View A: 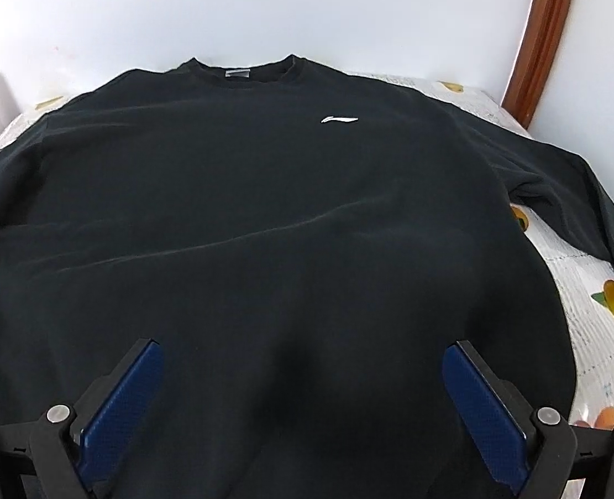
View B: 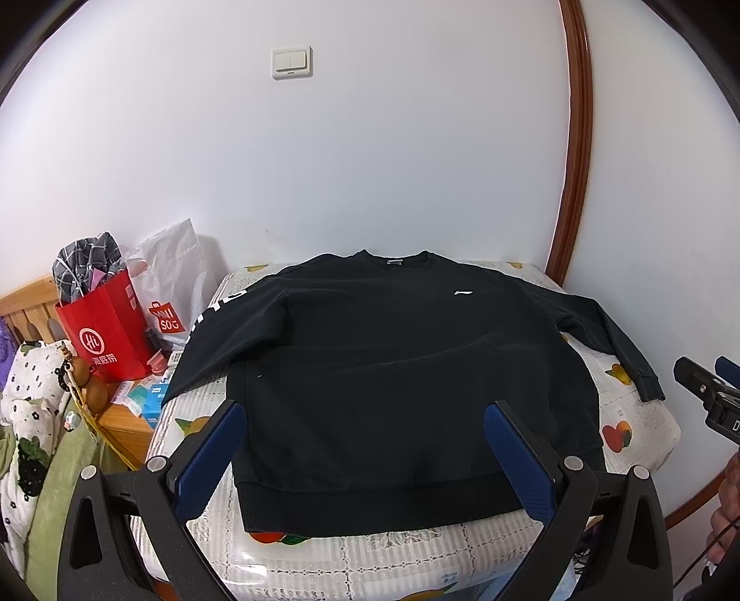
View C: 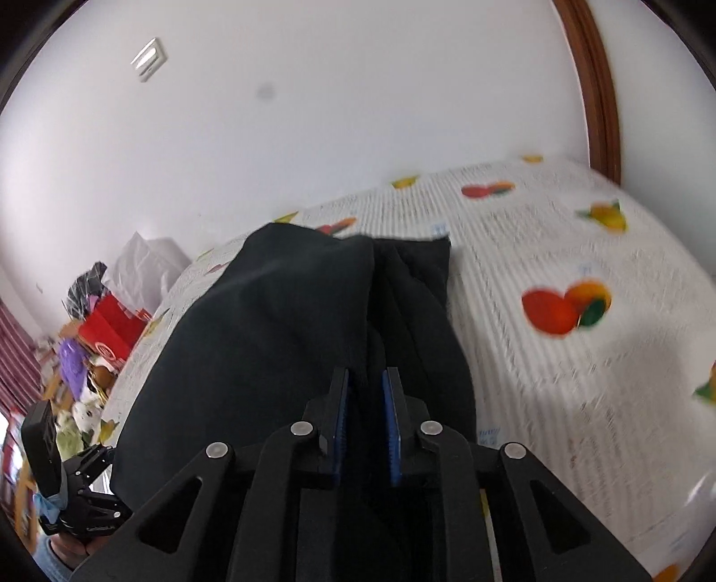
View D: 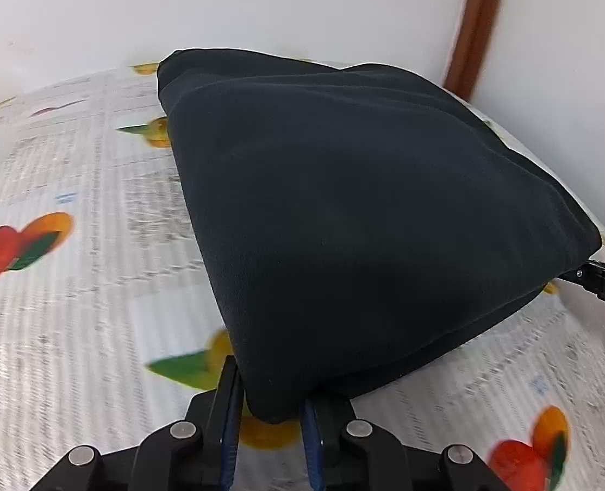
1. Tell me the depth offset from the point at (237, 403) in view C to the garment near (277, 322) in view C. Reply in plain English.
Something like 2.7 cm.
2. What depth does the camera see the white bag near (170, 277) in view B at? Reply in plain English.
Maybe 54.8 cm.
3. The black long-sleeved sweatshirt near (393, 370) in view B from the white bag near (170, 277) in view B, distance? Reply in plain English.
Roughly 54.9 cm in a straight line.
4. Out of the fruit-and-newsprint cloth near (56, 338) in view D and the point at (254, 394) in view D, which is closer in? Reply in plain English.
The point at (254, 394) in view D is closest.
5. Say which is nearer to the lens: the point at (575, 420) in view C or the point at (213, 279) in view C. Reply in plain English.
The point at (575, 420) in view C sits closer.
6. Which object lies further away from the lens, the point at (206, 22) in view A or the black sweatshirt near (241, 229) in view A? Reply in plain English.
The point at (206, 22) in view A is deeper.
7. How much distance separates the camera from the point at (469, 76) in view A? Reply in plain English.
Around 55.7 cm.
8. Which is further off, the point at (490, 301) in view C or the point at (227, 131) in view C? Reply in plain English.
The point at (227, 131) in view C, I'd say.
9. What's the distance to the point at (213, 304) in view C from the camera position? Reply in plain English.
About 21.9 cm from the camera.
